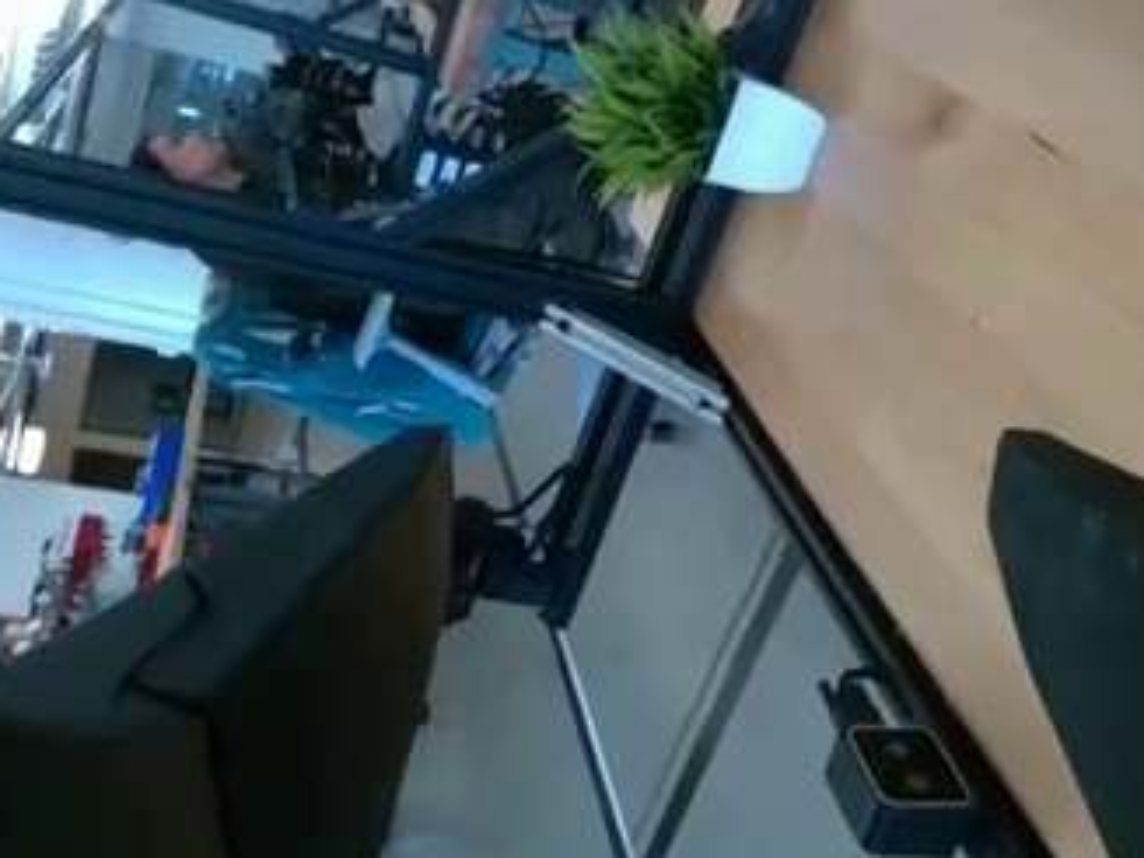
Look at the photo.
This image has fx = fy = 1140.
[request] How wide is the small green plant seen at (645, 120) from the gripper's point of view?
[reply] 3.7 inches
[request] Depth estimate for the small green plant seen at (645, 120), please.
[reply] 26.8 inches
